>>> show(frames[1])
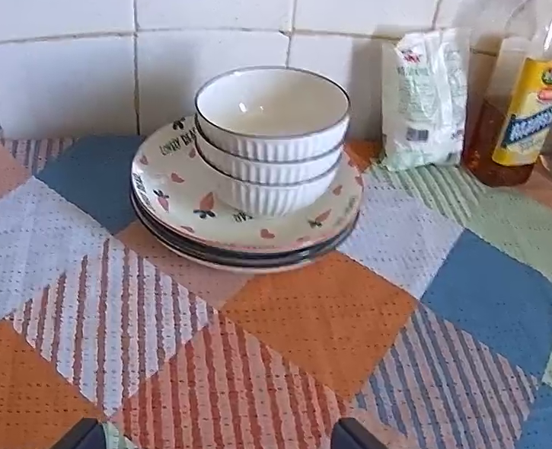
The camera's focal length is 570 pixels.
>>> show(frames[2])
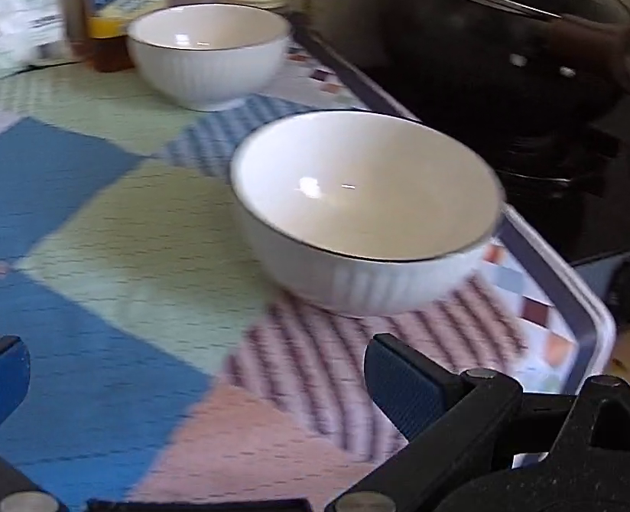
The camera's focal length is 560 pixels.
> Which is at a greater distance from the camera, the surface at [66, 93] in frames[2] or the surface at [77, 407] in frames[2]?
the surface at [66, 93] in frames[2]
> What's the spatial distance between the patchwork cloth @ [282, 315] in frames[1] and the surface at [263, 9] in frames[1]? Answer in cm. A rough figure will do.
29 cm
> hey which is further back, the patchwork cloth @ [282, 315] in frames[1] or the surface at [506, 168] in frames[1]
the surface at [506, 168] in frames[1]
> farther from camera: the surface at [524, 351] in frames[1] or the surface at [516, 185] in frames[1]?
the surface at [516, 185] in frames[1]
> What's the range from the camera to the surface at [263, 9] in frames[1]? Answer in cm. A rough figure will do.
53 cm
